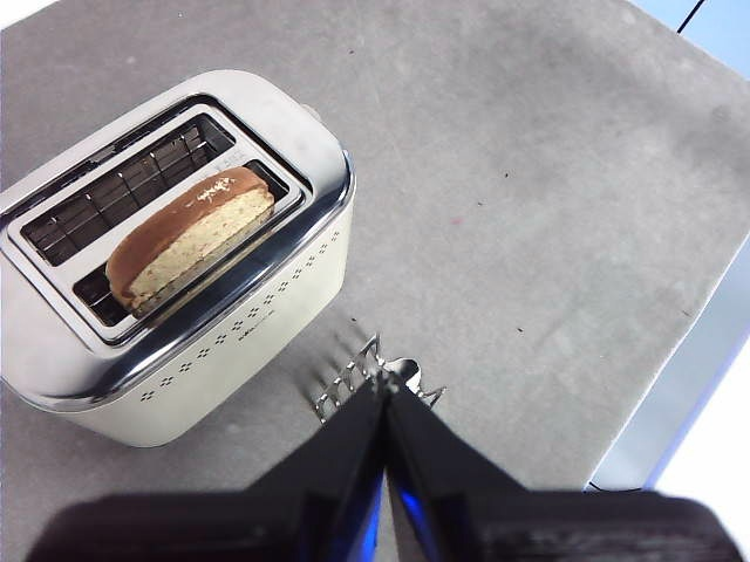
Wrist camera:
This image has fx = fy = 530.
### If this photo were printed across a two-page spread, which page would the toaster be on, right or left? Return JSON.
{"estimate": "left"}

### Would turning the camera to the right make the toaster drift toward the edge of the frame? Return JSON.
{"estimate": "yes"}

